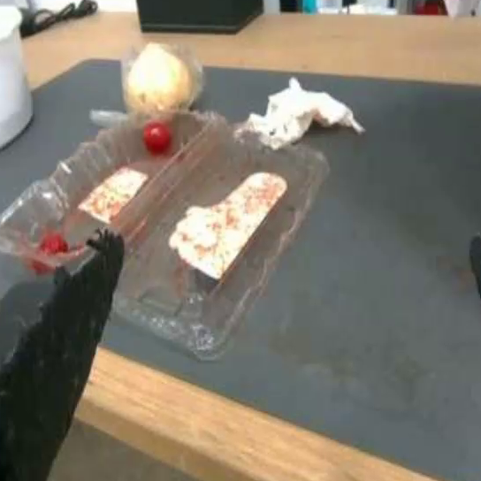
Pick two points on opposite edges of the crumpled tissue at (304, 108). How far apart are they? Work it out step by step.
Actual size ~ 10.4 cm
Opposite edges: (246, 120), (341, 102)
Size in pixels = sqrt((341 - 246)**2 + (120 - 102)**2) = 97 px
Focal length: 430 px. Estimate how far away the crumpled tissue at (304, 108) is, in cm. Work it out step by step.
Depth = focal length * actual size / size in pixels = 430 * 10.4 / 97 = 46.1 cm
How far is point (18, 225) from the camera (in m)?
0.339
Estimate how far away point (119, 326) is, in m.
0.299
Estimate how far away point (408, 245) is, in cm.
32.4
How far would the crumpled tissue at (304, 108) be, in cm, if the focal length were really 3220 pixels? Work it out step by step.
Depth = focal length * actual size / size in pixels = 3220 * 10.4 / 97 = 345.2 cm
